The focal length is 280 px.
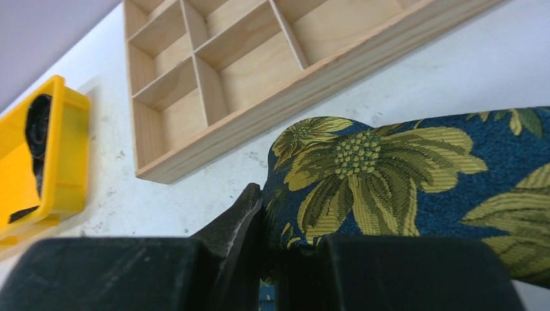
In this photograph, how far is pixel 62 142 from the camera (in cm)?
43.7

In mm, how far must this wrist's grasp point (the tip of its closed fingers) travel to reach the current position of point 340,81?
163

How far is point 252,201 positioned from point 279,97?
0.17 m

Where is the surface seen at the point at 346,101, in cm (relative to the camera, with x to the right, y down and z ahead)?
(7.2, -5.3, 27.7)

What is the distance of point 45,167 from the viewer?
1.312ft

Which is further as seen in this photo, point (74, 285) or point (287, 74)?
point (287, 74)

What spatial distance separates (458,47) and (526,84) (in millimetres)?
59

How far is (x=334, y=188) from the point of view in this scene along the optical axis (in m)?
0.10

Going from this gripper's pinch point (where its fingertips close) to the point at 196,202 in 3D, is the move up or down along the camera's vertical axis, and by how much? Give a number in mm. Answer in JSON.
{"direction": "down", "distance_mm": 38}

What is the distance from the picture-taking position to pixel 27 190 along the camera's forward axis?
0.54 metres

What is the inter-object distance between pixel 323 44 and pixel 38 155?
49.6 centimetres

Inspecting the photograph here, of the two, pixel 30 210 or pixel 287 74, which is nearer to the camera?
pixel 287 74

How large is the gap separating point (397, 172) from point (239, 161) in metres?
0.24

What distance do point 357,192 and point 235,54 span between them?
300 mm

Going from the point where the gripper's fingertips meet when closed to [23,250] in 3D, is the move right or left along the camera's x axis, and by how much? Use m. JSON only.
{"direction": "left", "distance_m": 0.026}

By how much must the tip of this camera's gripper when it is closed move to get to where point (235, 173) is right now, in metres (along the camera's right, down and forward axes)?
(-0.039, 0.002, 0.168)

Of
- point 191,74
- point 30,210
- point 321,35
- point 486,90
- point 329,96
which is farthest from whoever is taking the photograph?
point 30,210

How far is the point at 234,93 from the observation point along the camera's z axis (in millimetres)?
346

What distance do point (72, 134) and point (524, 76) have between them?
0.58 metres

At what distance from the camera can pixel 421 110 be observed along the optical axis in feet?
0.79

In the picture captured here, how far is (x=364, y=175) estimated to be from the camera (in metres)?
0.09

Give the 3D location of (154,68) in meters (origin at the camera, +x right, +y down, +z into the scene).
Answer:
(-0.186, -0.136, 0.439)

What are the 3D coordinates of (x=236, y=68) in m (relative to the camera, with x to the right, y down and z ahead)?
(-0.046, -0.109, 0.355)

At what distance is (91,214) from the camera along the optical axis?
1.389 ft

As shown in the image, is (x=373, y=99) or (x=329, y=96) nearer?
(x=373, y=99)

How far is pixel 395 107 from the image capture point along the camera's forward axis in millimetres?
253

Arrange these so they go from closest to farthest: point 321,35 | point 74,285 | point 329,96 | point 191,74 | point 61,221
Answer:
point 74,285, point 329,96, point 321,35, point 191,74, point 61,221
